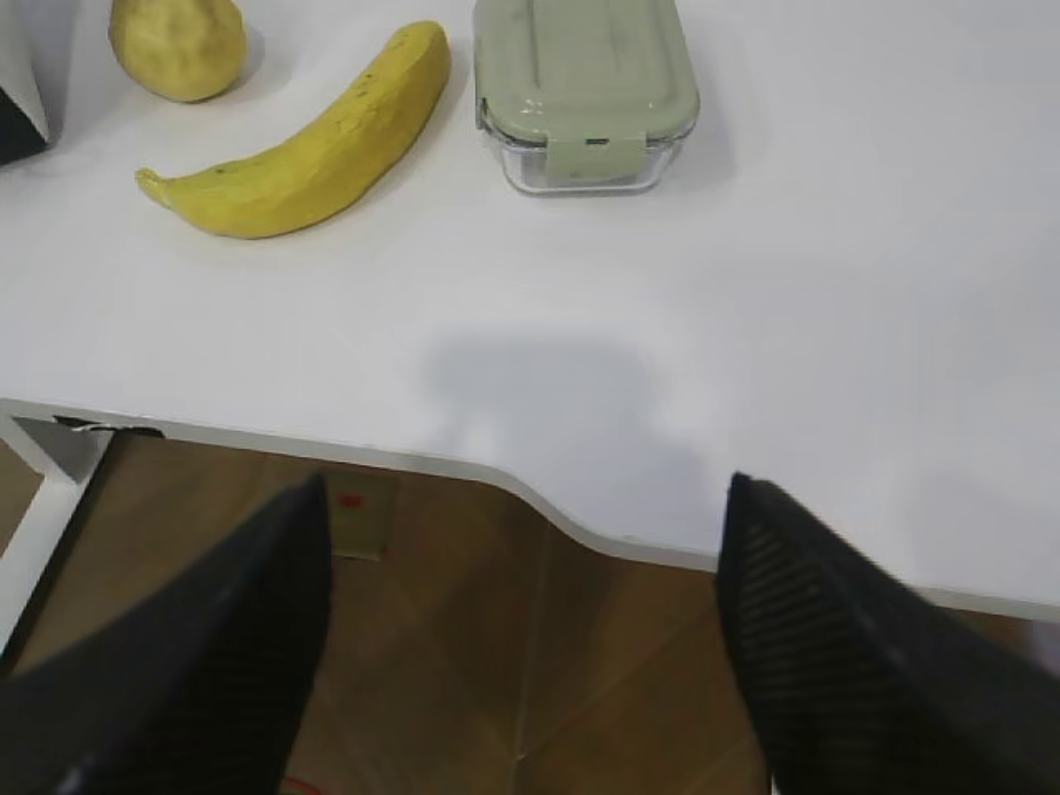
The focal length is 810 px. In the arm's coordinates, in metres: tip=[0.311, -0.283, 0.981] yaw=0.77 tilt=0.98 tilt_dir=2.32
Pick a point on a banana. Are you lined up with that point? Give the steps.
Banana: at (307, 144)
Where the gripper would land, going straight down: (503, 728)
Error right in the picture ≈ -0.094 m
Error up in the picture ≈ 0.257 m
Picture right, in the arm's axes = (cos(yaw), sin(yaw)) = (cos(0.77), sin(0.77)) = (0.718, 0.696)
Picture up, in the arm's axes = (-sin(yaw), cos(yaw)) = (-0.696, 0.718)
Move = error right * picture right + error up * picture up = -0.094 * (0.718, 0.696) + 0.257 * (-0.696, 0.718) = (-0.246, 0.119) m
Goal = tip + move = (0.311, -0.283) + (-0.246, 0.119) = (0.065, -0.164) m
Distance to move = sqrt((-0.246)^2 + 0.119^2) = 0.273 m
Lined up (within 0.02 m)? 0.273 >= 0.02, so no
